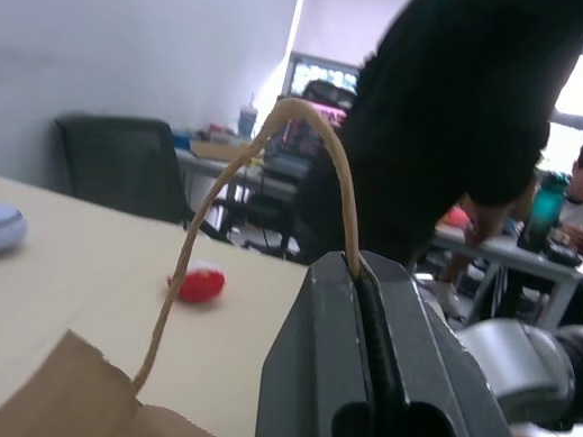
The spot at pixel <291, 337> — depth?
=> 0.069 m
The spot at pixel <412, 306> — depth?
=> 0.070 m
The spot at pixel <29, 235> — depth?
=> 0.610 m
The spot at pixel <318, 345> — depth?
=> 0.062 m
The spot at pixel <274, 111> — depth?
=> 0.110 m
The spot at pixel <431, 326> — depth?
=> 0.067 m
